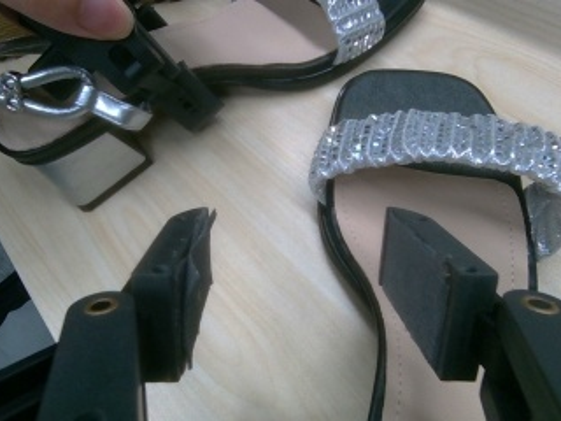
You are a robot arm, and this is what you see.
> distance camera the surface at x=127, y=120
approximately 7 in
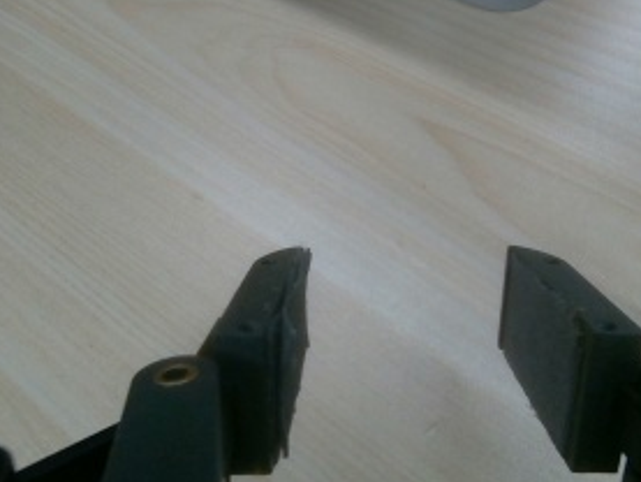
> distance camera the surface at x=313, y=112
approximately 8 in
